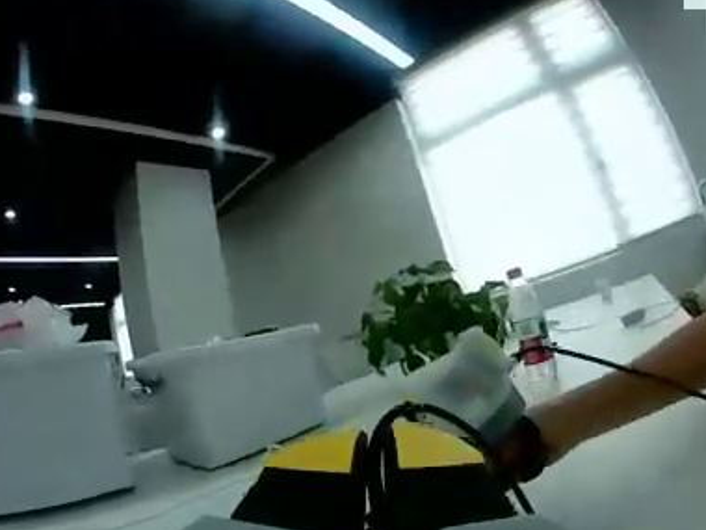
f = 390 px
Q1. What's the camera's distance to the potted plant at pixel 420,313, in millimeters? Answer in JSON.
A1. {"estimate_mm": 990}

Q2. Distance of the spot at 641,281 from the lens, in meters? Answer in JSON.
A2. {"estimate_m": 1.462}

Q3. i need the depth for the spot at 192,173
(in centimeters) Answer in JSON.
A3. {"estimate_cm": 337.3}

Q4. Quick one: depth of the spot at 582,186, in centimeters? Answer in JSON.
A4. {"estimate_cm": 219.0}

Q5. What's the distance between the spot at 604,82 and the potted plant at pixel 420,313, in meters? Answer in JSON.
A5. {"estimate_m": 2.253}

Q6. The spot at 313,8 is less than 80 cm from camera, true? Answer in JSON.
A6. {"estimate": false}

